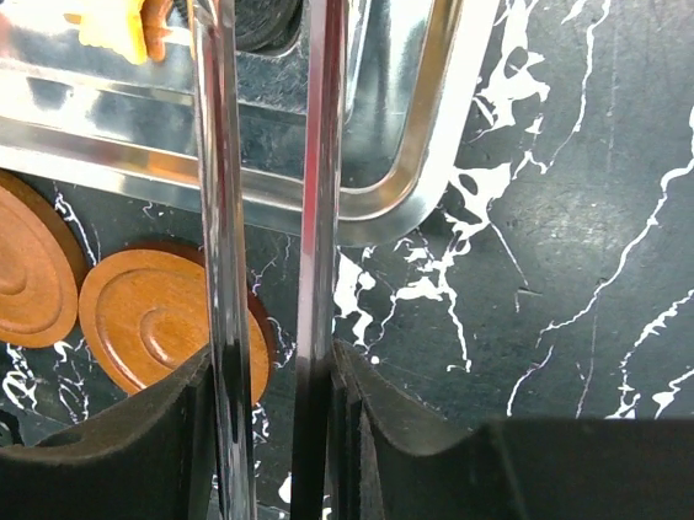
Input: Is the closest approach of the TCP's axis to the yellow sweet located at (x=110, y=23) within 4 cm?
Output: no
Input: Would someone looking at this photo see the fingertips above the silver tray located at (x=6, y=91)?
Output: No.
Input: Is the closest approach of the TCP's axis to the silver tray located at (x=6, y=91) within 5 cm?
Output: no
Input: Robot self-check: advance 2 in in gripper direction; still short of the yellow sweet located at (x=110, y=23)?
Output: yes
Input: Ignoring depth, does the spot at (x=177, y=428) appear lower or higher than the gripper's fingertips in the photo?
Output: The spot at (x=177, y=428) is lower in the photo.
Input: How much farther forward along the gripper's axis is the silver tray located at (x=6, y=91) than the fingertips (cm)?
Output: Around 12.9 cm forward.
